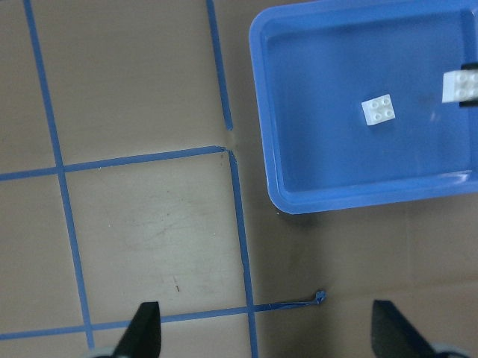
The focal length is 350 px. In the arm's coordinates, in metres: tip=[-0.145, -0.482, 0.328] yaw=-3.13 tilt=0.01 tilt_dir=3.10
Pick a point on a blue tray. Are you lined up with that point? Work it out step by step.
Blue tray: pixel (327, 56)
Going straight down, the gripper lands at: (246, 195)
Offset right in the picture: about 0.112 m
Offset up in the picture: about 0.192 m
Picture right, in the arm's axes = (cos(yaw), sin(yaw)) = (cos(-3.13), sin(-3.13)) = (-1.000, -0.012)
Picture up, in the arm's axes = (-sin(yaw), cos(yaw)) = (0.012, -1.000)
Move = offset right * picture right + offset up * picture up = 0.112 * (-1.000, -0.012) + 0.192 * (0.012, -1.000) = (-0.110, -0.193) m
Target = tip + move = (-0.145, -0.482) + (-0.110, -0.193) = (-0.255, -0.675) m
Length of the move = sqrt((-0.110)^2 + (-0.193)^2) = 0.222 m
Lined up (within 0.02 m)? 0.222 >= 0.02, so no
